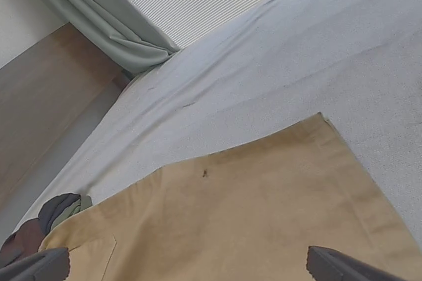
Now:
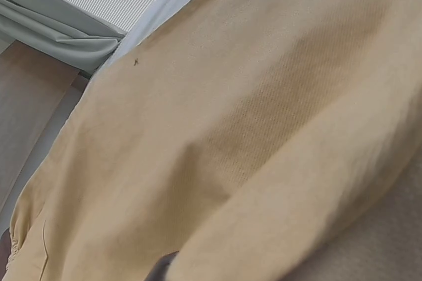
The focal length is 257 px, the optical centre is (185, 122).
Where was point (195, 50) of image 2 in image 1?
[265, 213]
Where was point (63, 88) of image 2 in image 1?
[103, 82]
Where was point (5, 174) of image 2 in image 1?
[29, 152]
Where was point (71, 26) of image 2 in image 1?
[127, 26]
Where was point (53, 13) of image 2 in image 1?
[113, 9]
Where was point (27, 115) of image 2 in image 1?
[64, 100]
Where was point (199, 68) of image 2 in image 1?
[265, 237]
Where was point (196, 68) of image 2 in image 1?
[263, 236]
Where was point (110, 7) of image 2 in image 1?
[169, 18]
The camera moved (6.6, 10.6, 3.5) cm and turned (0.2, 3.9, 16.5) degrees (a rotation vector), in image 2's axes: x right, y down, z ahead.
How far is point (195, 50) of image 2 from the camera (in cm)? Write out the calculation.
Same point in image 1: (265, 213)
Lens distortion: too large to triangulate
Estimated depth ~ 17.3 cm
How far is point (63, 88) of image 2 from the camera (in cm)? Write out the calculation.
Same point in image 1: (103, 82)
Lens distortion: too large to triangulate
Estimated depth ~ 119.5 cm
